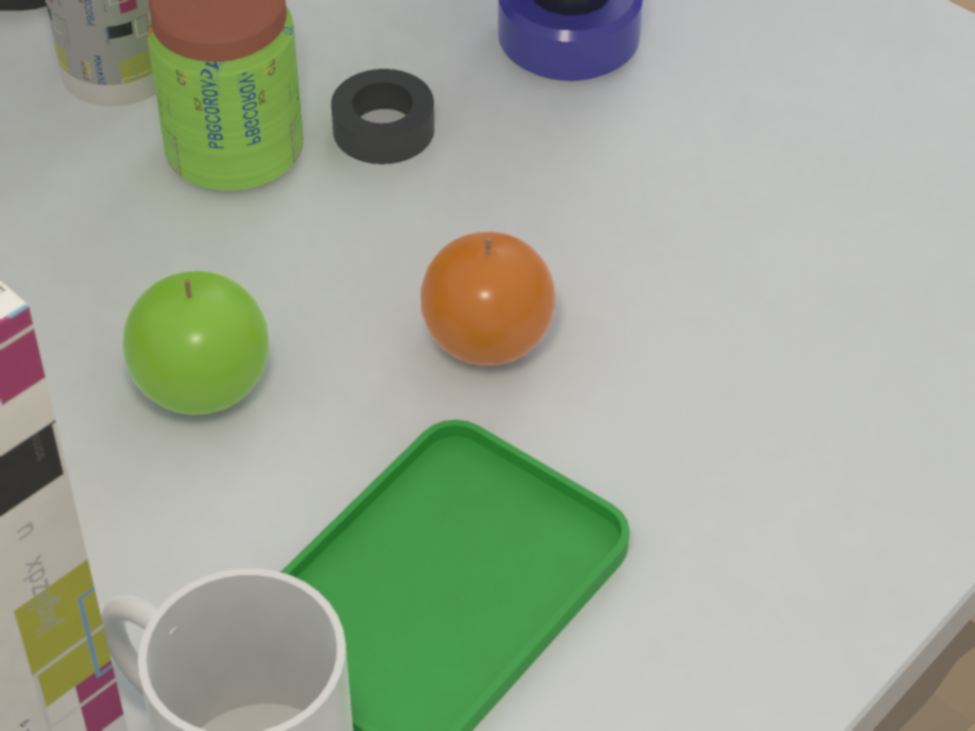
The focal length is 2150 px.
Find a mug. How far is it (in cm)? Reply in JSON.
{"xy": [235, 655], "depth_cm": 86.9}
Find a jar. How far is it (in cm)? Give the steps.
Pixel: (227, 89)
Endpoints: (156, 98), (298, 86)
Span in the image = sqrt((298 - 156)^2 + (98 - 86)^2) = 143 px
Physical span: about 7.1 cm
Distance from the camera = focal length * physical span / span in the image = 2150 * 7.1 / 143 = 106.7 cm
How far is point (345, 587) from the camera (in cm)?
93.9
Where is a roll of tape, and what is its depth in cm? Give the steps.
Pixel: (383, 135)
Endpoints: (331, 118), (433, 114)
Span in the image = sqrt((433 - 331)^2 + (118 - 114)^2) = 102 px
Physical span: about 5.3 cm
Distance from the camera = focal length * physical span / span in the image = 2150 * 5.3 / 102 = 111.7 cm
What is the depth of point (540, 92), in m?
1.159
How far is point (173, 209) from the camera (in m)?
1.099
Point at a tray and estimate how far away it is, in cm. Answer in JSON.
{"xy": [457, 576], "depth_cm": 94.3}
